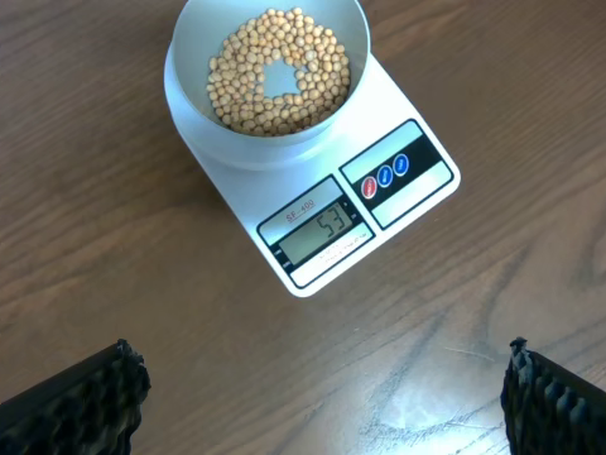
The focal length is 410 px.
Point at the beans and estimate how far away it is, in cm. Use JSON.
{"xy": [243, 87], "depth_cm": 27.9}
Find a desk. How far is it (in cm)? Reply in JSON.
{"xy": [577, 103], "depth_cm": 32.5}
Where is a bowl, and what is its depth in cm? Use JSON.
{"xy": [280, 78], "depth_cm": 28.5}
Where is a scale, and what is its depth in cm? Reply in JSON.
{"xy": [243, 190], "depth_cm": 29.2}
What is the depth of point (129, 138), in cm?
32.4
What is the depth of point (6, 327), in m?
0.30
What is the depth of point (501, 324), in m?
0.30
